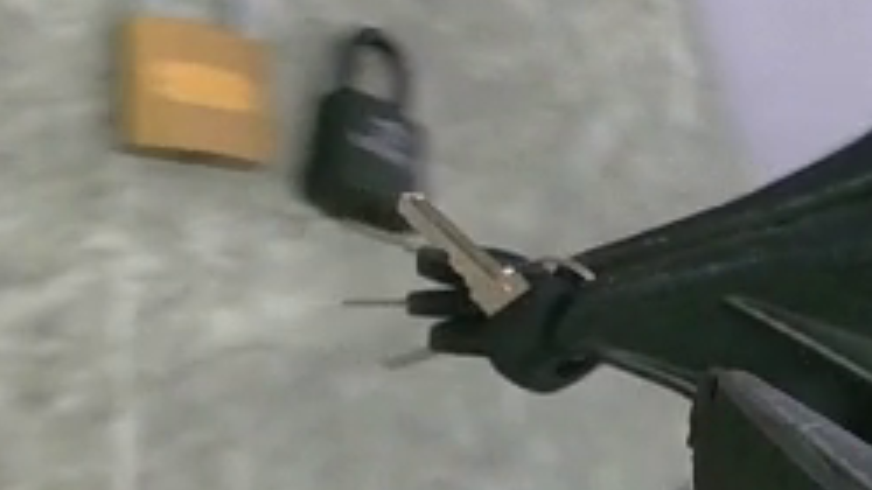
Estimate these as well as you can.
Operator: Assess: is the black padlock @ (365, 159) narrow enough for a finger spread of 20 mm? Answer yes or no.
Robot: no
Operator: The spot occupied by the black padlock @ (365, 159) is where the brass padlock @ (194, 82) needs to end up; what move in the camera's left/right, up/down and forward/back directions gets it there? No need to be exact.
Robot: right 65 mm, down 27 mm and forward 43 mm
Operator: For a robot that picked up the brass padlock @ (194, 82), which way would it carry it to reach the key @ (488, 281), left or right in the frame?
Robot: right
